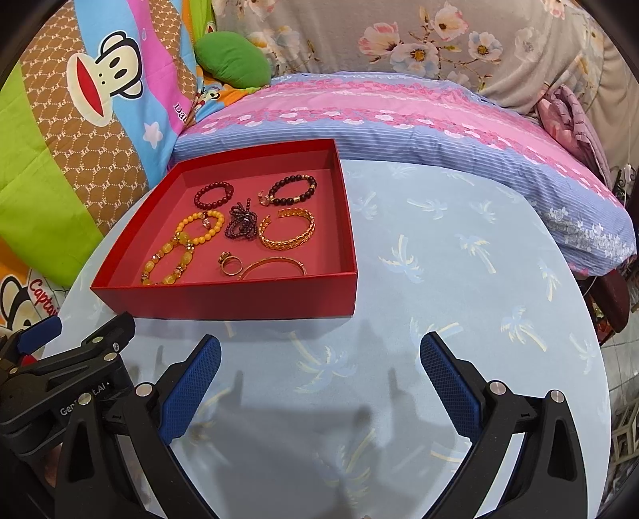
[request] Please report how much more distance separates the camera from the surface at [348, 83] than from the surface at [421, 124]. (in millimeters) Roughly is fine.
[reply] Estimated 297 mm.
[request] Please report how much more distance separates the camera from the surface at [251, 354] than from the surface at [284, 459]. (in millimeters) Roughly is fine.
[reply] Estimated 49 mm.
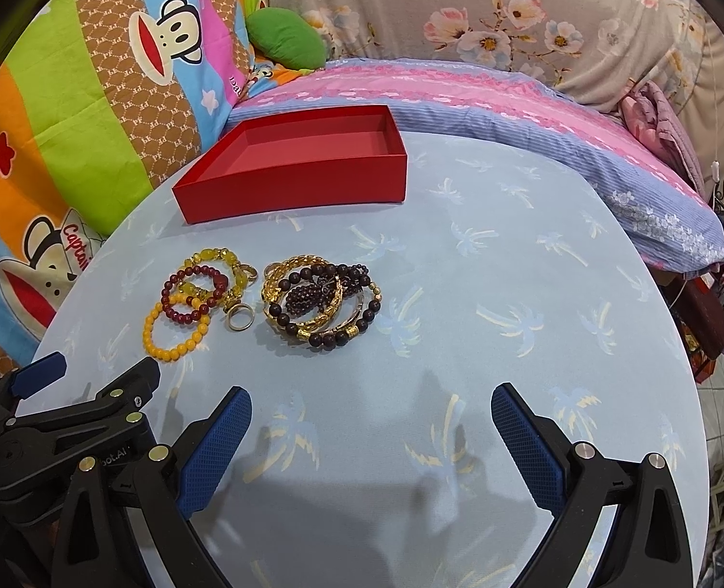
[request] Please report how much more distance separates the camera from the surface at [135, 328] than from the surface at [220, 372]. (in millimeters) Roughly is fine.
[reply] Estimated 26 mm.
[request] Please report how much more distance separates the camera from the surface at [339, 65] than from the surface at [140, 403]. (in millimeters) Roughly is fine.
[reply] Estimated 782 mm.
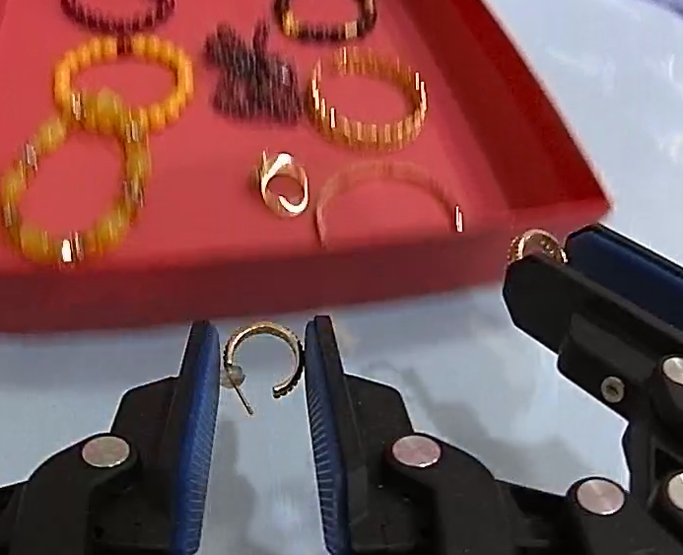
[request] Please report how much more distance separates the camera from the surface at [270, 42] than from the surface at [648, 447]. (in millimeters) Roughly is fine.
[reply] Estimated 196 mm.
